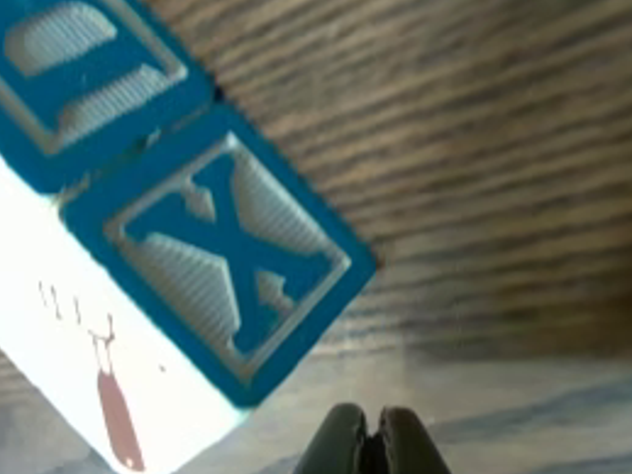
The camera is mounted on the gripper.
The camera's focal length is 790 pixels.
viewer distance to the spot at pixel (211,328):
8.6 cm
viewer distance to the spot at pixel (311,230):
10.0 cm
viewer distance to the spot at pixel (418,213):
9.6 cm
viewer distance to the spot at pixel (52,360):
9.6 cm
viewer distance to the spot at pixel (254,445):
14.4 cm
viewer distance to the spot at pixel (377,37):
8.6 cm
